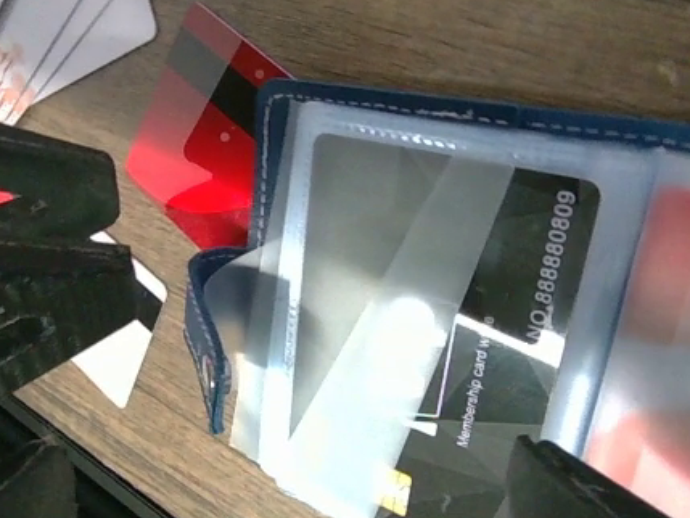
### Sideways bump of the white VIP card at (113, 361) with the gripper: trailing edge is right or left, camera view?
right

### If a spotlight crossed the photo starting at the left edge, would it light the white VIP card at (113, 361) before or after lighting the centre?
before

